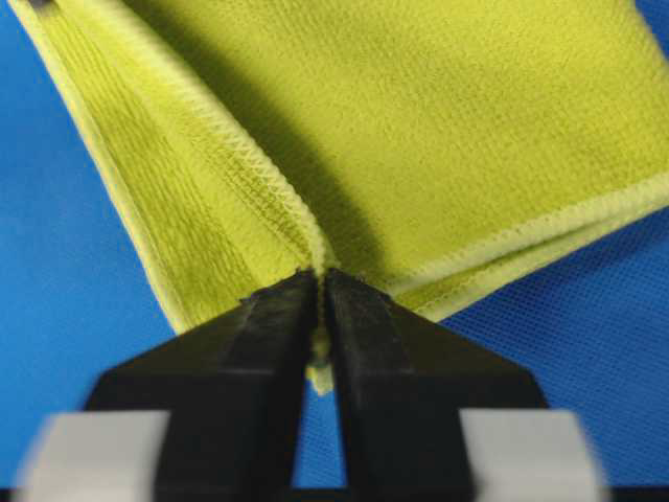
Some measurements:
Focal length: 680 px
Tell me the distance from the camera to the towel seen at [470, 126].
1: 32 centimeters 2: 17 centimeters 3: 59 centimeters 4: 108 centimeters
2
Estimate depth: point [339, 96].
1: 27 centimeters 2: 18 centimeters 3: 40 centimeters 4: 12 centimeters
2
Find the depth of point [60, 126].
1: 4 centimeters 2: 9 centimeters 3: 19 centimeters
3
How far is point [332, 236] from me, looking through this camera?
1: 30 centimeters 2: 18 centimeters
2
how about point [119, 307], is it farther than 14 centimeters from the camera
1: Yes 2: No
1
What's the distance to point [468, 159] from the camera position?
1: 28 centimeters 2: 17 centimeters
2
